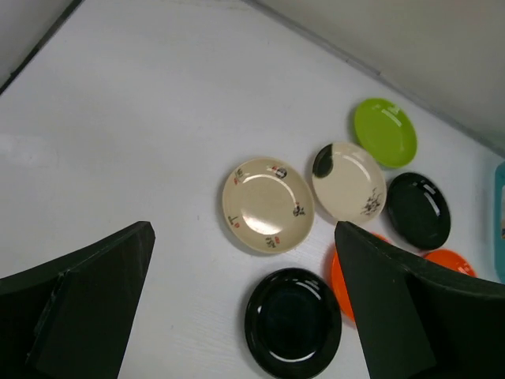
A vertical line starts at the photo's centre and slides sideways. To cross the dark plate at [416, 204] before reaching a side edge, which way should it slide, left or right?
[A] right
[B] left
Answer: A
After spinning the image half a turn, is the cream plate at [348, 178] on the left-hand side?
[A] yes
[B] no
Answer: A
